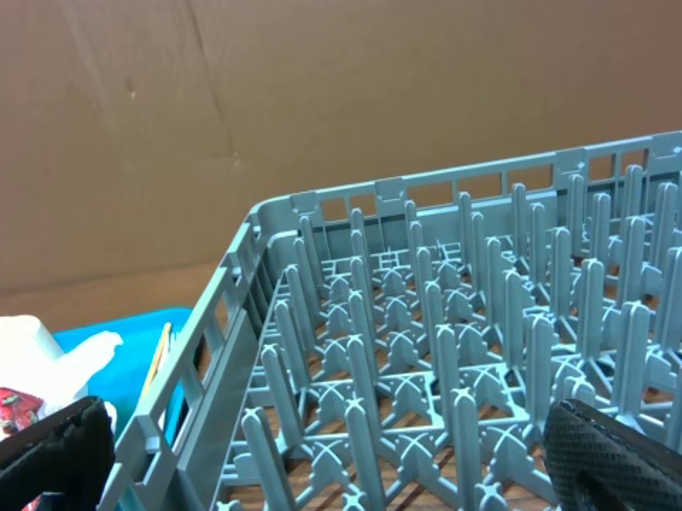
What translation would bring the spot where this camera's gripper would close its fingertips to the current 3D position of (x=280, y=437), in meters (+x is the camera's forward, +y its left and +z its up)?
(0.212, 0.038, -0.088)

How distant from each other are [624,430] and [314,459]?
0.244m

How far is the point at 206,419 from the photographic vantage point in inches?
11.46

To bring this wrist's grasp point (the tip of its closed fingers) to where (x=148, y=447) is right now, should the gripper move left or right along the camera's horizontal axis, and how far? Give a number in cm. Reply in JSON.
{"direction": "left", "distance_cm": 9.7}

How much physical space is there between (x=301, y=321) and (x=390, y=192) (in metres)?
0.171

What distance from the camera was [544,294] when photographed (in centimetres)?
40.7

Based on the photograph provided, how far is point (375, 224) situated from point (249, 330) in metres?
0.190

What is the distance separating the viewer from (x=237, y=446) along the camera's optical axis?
1.004 feet

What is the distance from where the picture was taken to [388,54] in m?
0.537

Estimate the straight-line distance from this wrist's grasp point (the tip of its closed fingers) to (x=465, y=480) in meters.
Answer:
0.184

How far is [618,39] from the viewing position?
0.531 meters

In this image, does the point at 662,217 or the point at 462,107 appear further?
the point at 462,107

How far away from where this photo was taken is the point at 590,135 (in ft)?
1.887

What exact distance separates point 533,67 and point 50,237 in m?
0.673

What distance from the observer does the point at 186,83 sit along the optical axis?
55.0cm

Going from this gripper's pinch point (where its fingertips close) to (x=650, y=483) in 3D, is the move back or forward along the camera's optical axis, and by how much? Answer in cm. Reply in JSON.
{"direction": "back", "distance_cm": 2.8}

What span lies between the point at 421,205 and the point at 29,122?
505 mm

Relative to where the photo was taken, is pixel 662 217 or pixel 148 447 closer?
pixel 148 447

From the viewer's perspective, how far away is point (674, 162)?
451mm

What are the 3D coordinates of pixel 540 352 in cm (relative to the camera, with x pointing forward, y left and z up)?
(26.3, -11.3, -5.5)

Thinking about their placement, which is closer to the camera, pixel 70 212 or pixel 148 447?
pixel 148 447

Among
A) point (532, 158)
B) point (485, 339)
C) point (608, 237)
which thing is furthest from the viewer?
point (532, 158)

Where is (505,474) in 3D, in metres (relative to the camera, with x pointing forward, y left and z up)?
(0.265, -0.093, -0.125)

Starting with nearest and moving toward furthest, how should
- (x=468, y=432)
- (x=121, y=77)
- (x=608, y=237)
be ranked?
(x=468, y=432), (x=608, y=237), (x=121, y=77)

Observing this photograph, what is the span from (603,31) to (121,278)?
27.28 inches

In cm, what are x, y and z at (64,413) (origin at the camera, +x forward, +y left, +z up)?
(8.0, 4.9, -2.8)

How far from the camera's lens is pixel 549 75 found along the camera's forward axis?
0.547 m
